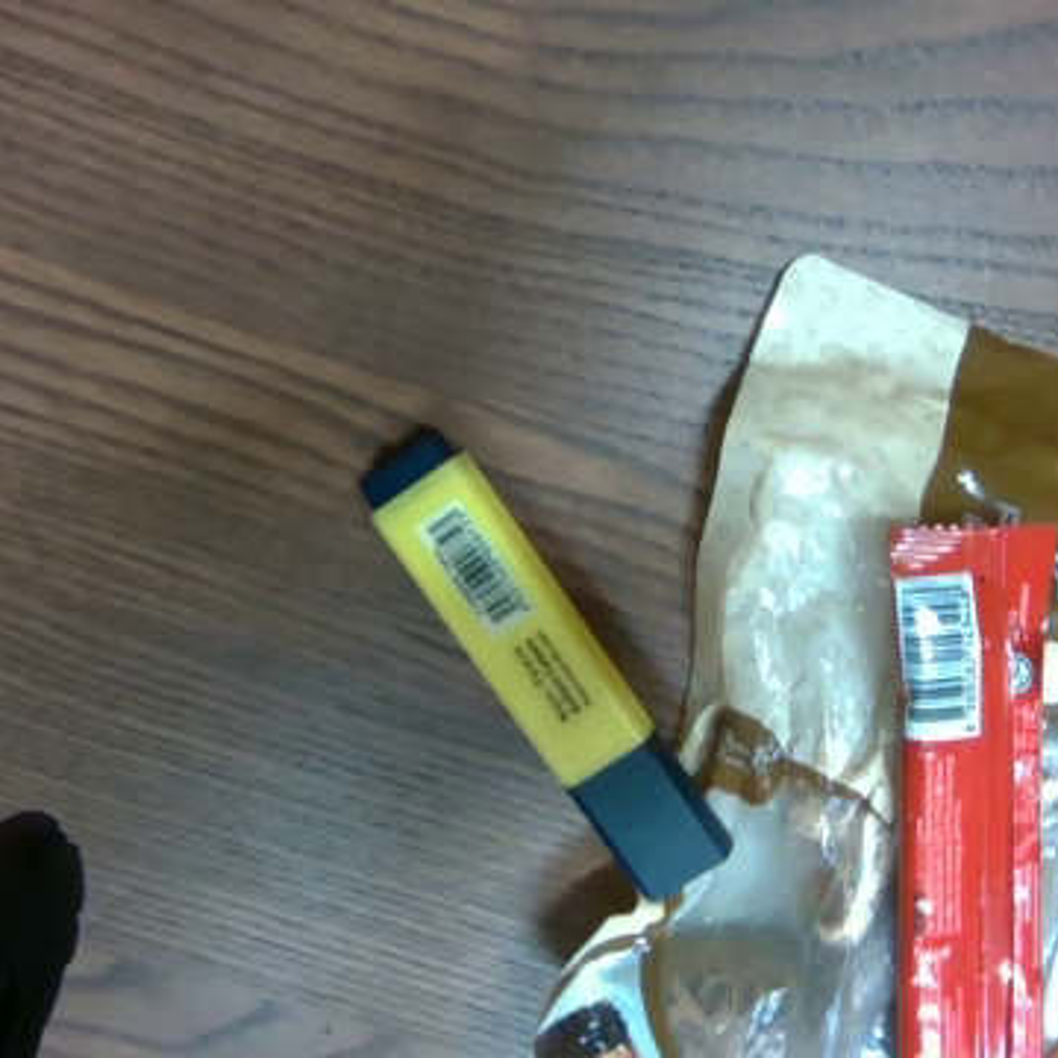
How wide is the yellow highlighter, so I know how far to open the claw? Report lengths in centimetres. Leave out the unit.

2.4

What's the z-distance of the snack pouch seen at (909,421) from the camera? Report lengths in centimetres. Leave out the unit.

20.3

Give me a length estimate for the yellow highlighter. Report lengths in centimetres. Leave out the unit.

11.6

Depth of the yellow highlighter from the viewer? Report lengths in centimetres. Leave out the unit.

20.4

